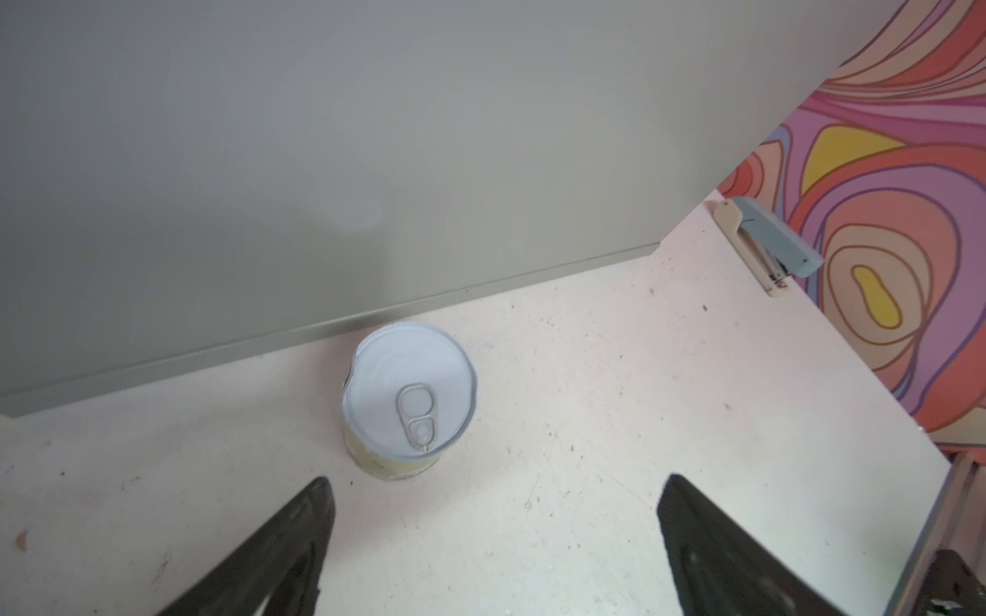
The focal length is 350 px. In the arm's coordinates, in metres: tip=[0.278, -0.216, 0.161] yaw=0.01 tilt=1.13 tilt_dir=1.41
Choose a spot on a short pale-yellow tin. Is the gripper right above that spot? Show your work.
Short pale-yellow tin: pixel (410, 397)
Going straight down, the gripper lands at: (406, 542)
Error right in the image ≈ -0.016 m
Error up in the image ≈ 0.059 m
Image right, in the arm's axes = (cos(yaw), sin(yaw)) = (cos(0.01), sin(0.01)) = (1.000, 0.010)
Image up, in the arm's axes = (-sin(yaw), cos(yaw)) = (-0.010, 1.000)
Move = error right × image right + error up × image up = -0.016 × (1.000, 0.010) + 0.059 × (-0.010, 1.000) = (-0.017, 0.059) m
Target = tip + move = (0.278, -0.216) + (-0.017, 0.059) = (0.261, -0.157) m
Length of the move = √((-0.017)² + 0.059²) = 0.061 m
Lined up (within 0.02 m)? 0.061 ≥ 0.02, so no
